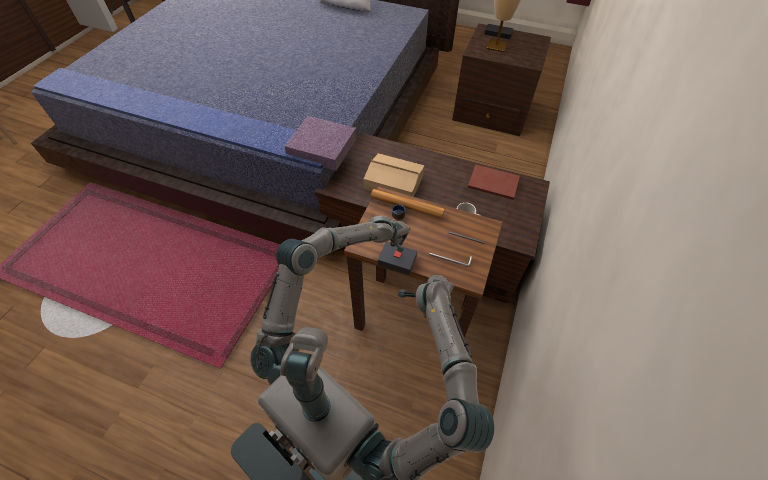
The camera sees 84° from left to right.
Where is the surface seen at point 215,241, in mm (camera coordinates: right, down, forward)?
(-1099, 10, 2779)

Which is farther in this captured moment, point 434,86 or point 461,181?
point 434,86

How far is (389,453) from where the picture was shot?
976 mm

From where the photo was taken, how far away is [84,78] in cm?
274.2

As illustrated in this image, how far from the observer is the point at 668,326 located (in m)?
0.696

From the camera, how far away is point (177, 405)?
7.144 feet

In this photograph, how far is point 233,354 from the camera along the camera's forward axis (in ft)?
7.681

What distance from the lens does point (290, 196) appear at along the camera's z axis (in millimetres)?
2543

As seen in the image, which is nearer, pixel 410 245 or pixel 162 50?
pixel 410 245

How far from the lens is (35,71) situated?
12.942 ft

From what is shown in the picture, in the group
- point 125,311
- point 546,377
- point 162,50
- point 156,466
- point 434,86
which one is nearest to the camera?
point 546,377

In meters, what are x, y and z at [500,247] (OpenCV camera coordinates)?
(0.591, 0.038, 2.162)

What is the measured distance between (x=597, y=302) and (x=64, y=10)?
17.188 ft

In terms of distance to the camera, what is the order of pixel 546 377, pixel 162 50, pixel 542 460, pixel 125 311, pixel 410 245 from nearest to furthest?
pixel 542 460, pixel 546 377, pixel 410 245, pixel 125 311, pixel 162 50

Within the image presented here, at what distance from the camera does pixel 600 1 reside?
305.4cm

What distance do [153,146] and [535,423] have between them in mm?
2607

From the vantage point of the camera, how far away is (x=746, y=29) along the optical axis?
2.436 ft

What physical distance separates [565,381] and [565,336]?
17.3cm

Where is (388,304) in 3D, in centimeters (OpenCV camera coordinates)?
(2.7, 38.3, 253.3)

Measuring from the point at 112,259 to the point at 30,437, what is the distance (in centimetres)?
103.8

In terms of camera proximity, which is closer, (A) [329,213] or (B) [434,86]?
(A) [329,213]

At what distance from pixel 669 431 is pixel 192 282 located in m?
2.535

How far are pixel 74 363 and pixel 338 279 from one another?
1492 mm
